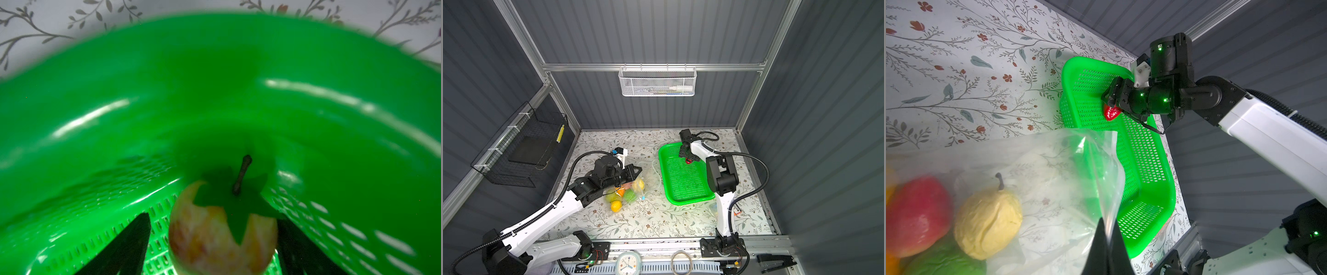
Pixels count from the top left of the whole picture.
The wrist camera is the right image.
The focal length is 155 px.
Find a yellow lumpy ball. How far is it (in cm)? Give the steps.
Position in the image: (988, 221)
Edges: (964, 203), (1010, 240)
Apparent size = sqrt((1010 - 964)^2 + (240 - 203)^2) = 59 px
True size ≈ 6.7 cm
Distance from the camera = focal length * true size / apparent size = 155 * 6.7 / 59 = 17.6 cm
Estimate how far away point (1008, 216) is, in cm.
18.1
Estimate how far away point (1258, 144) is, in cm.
22.0
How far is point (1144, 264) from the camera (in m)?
0.409
